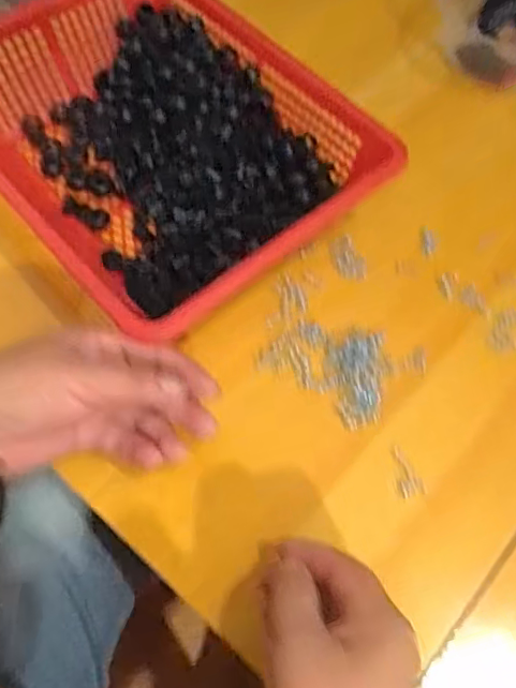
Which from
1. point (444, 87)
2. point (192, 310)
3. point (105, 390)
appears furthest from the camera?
point (444, 87)

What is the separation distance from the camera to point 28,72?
1.565 ft

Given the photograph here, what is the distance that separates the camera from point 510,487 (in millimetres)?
365

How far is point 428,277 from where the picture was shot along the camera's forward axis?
43.5 centimetres

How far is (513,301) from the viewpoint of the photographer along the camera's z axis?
16.65 inches

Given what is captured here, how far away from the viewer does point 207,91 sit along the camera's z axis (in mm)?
467

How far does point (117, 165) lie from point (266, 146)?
4.65 inches

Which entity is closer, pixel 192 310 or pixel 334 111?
pixel 192 310

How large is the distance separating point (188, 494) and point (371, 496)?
112 millimetres

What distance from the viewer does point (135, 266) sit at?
430mm

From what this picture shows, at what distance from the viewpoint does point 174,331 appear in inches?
13.49

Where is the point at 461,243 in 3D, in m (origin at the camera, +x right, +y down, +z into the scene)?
(0.154, -0.076, 0.447)

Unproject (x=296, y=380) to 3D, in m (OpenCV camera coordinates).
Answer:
(0.026, 0.025, 0.399)

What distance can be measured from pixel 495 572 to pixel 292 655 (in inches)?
6.09

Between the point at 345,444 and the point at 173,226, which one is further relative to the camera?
the point at 173,226

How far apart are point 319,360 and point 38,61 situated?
32.4 cm

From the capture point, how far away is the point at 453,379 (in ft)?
1.302

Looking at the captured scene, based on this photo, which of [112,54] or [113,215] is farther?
[112,54]

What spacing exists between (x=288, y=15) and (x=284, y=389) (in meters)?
0.478

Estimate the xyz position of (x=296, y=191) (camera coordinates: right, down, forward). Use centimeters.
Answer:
(2.8, -11.0, 43.2)

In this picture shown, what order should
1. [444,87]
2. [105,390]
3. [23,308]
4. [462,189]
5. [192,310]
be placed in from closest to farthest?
[105,390]
[192,310]
[23,308]
[462,189]
[444,87]

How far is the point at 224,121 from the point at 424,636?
37.9 centimetres

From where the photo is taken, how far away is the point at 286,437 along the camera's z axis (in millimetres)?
383
